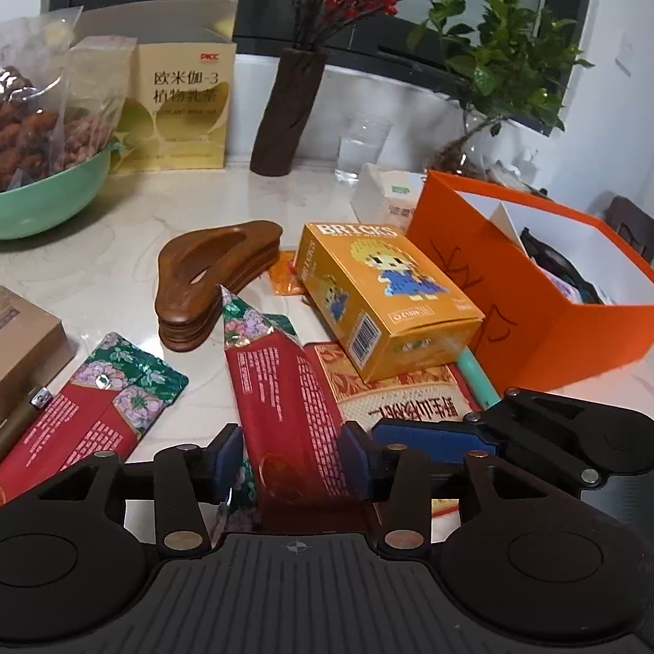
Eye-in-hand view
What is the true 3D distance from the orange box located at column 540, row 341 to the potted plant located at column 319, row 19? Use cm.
36.8 centimeters

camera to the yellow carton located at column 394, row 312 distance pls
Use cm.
19.5 centimeters

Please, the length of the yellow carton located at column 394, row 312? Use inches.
5.1 inches

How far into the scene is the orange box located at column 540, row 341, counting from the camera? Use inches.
7.3 inches

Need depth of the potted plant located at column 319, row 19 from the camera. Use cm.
28.4 centimeters

